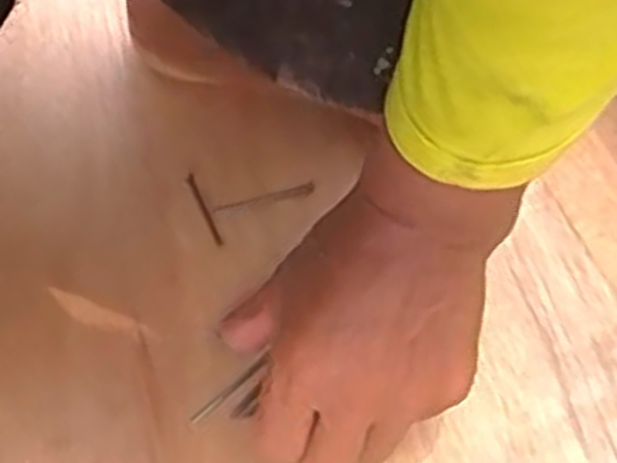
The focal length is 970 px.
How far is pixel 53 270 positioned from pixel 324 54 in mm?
176

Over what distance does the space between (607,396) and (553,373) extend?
2.5cm

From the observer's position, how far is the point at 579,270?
0.48 meters

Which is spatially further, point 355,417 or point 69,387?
point 69,387

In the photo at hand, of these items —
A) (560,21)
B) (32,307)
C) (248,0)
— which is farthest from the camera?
(32,307)

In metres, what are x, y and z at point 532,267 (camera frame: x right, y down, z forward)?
(0.110, 0.017, 0.487)

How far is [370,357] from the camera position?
36.9 cm

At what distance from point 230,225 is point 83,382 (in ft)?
0.35

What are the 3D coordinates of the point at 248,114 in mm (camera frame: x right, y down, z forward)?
(-33, -64, 530)

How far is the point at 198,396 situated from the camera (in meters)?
0.44

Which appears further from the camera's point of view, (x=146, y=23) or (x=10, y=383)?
(x=146, y=23)

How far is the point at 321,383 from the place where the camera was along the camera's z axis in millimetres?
366

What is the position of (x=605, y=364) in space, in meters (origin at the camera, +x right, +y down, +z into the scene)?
(0.136, 0.061, 0.459)

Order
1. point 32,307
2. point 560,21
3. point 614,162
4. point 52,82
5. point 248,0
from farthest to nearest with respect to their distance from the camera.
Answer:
point 614,162, point 52,82, point 32,307, point 248,0, point 560,21

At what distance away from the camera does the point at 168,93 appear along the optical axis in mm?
534

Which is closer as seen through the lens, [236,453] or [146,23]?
[236,453]

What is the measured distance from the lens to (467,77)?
292mm

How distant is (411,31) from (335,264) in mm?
98

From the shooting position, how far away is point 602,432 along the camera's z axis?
0.44 m

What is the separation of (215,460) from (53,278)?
0.404 feet

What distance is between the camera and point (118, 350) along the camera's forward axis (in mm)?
453

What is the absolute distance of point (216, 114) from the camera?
1.730 feet

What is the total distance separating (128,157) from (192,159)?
3.4cm
